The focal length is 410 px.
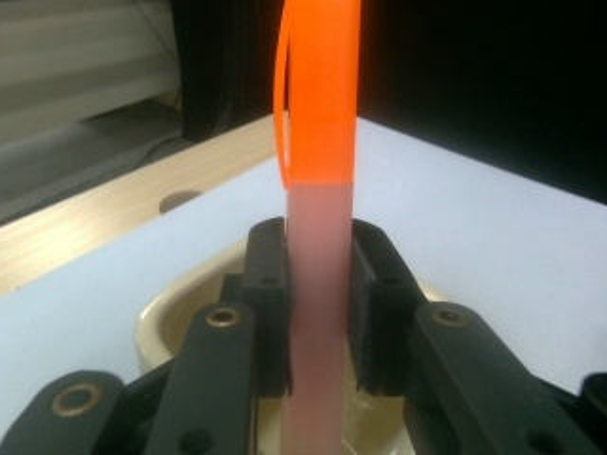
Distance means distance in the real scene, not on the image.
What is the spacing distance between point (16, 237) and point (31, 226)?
0.053ft

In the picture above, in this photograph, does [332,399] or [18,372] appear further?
[18,372]

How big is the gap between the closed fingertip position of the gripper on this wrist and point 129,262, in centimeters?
20.5

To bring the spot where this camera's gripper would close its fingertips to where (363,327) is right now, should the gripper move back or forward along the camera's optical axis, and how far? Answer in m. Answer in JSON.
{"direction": "back", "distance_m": 0.033}

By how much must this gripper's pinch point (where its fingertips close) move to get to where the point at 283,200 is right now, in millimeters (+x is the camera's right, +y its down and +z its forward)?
(-19, -31, 243)

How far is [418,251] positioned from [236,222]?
0.142 meters

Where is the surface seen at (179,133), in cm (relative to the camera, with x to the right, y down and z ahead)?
(-57.2, -43.1, 185.4)

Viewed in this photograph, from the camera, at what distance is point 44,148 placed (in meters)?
1.643

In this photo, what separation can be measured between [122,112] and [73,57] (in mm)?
678

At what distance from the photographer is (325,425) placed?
9.6cm

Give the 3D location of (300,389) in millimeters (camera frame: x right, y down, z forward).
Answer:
(-1, 37, 94)

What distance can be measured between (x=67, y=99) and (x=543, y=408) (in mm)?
1593

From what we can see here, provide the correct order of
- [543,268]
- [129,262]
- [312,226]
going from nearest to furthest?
[312,226] → [129,262] → [543,268]

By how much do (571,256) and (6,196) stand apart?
1640 millimetres

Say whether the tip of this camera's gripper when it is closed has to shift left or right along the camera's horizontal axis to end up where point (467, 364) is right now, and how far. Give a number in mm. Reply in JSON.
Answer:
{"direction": "right", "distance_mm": 22}

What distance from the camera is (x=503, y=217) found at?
36.9 centimetres

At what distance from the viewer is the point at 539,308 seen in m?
0.286

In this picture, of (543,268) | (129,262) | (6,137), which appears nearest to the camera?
(129,262)

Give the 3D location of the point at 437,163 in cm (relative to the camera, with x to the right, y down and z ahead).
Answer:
(13.7, -6.5, 43.5)

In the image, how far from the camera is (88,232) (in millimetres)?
331

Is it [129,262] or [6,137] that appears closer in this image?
[129,262]

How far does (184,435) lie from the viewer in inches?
1.83

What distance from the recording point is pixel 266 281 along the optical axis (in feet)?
0.256

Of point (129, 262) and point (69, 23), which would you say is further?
point (69, 23)

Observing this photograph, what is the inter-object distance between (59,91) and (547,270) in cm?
147.2

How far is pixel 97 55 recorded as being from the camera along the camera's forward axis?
1.366 m

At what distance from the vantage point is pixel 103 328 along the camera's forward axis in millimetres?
233
